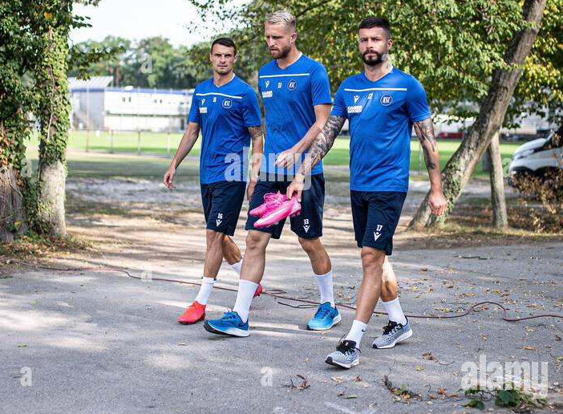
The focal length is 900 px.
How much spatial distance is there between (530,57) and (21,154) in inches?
363

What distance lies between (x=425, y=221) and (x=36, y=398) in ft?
35.9

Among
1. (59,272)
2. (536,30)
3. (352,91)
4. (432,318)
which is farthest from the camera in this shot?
(536,30)

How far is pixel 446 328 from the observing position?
23.9 feet

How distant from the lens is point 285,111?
6856 mm

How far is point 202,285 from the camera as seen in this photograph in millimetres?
7363

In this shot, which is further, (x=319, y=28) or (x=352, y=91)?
(x=319, y=28)

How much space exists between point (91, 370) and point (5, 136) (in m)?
5.90

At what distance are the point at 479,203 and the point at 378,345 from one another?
54.6 feet

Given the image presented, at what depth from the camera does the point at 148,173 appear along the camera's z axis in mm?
27768

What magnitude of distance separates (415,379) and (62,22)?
732 centimetres

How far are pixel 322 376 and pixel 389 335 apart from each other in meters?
1.02

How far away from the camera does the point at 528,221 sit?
17.4 meters

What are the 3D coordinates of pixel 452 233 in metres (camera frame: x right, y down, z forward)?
(2.79, 0.44, 14.72)

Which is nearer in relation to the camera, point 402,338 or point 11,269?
point 402,338

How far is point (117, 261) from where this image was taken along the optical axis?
10831 millimetres

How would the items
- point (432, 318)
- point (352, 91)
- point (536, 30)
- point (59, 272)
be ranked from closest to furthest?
point (352, 91) < point (432, 318) < point (59, 272) < point (536, 30)

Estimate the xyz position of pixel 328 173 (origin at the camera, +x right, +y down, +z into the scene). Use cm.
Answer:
(154, -109, 2967)

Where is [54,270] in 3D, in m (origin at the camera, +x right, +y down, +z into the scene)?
(-2.50, 0.70, 9.90)

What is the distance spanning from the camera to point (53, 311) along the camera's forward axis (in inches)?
301

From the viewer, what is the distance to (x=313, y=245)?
23.5 ft

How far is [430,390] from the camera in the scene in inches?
215

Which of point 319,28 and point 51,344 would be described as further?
point 319,28
